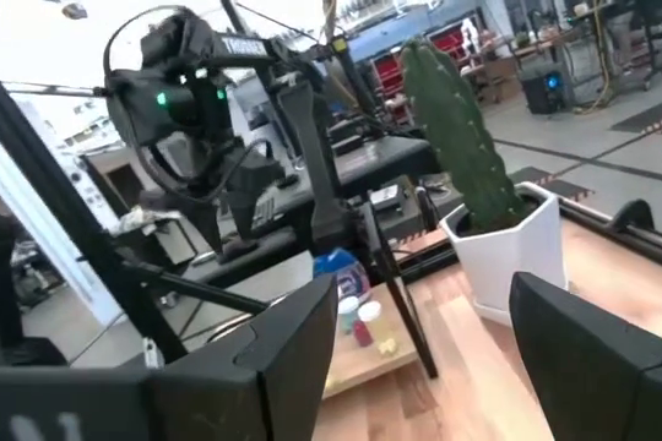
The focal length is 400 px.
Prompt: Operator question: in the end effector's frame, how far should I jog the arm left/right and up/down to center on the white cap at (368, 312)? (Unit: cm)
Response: Shift 3.2cm to the left and 19.7cm down.

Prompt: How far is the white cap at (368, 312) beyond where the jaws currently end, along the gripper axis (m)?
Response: 0.288m more.

